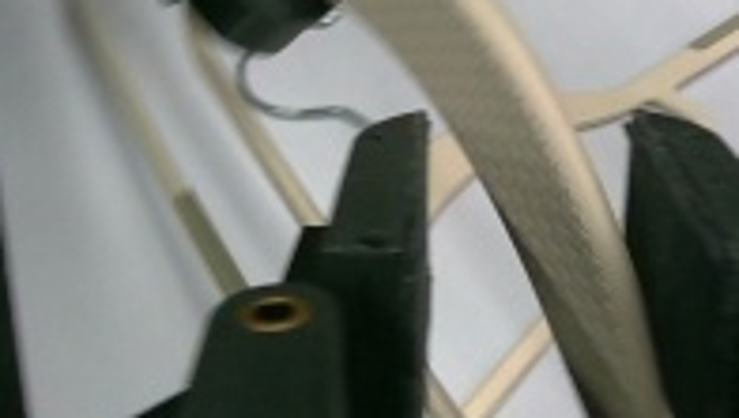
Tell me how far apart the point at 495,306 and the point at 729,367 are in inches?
6.27

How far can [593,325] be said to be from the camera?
0.305ft

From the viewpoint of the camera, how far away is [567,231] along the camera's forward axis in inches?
3.56

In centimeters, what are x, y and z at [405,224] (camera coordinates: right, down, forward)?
(0.4, 0.1, 8.1)

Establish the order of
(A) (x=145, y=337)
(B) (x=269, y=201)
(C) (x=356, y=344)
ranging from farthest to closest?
(B) (x=269, y=201) > (A) (x=145, y=337) > (C) (x=356, y=344)

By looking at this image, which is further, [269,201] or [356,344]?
[269,201]

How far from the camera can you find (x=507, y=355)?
0.225 m

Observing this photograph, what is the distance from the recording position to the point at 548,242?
9.3cm

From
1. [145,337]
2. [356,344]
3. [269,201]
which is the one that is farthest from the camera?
[269,201]

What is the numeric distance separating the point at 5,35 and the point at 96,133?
6.7cm

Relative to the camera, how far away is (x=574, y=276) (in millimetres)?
92

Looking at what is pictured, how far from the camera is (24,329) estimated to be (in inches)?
9.63

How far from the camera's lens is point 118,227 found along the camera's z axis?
26.2 cm

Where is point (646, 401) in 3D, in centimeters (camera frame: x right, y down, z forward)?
(3.1, 2.1, 9.1)

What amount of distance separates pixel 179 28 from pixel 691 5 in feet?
0.637

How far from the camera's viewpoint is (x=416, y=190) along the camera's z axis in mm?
89

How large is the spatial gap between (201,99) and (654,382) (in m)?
0.225

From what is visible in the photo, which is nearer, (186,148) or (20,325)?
(20,325)

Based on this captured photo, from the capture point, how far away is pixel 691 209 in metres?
0.080

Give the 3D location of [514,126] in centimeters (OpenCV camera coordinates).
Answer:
(1.6, -0.9, 8.7)

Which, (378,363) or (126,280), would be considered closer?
(378,363)

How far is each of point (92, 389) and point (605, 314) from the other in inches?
6.94
